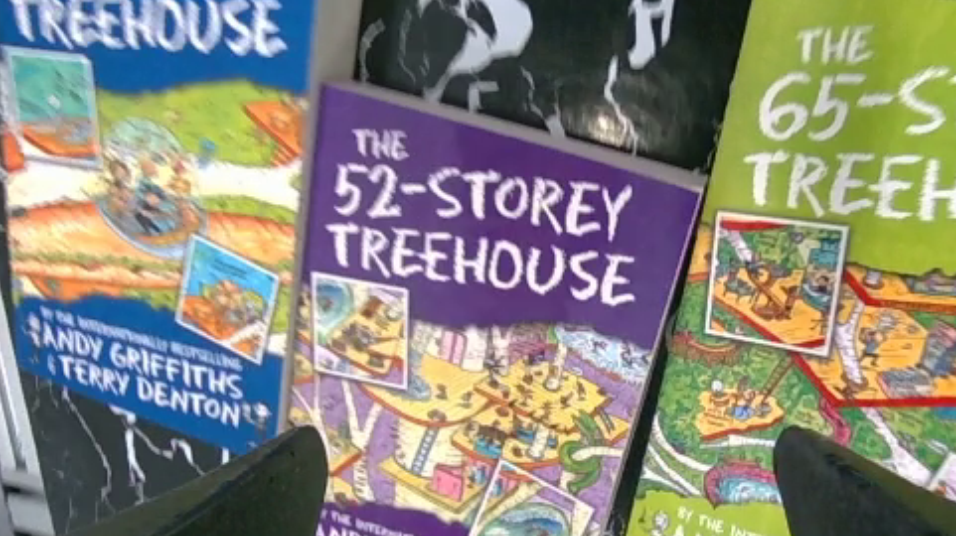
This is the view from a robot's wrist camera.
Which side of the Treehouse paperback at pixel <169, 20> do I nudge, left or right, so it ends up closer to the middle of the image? left
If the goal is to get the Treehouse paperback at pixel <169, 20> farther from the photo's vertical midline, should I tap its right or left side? right
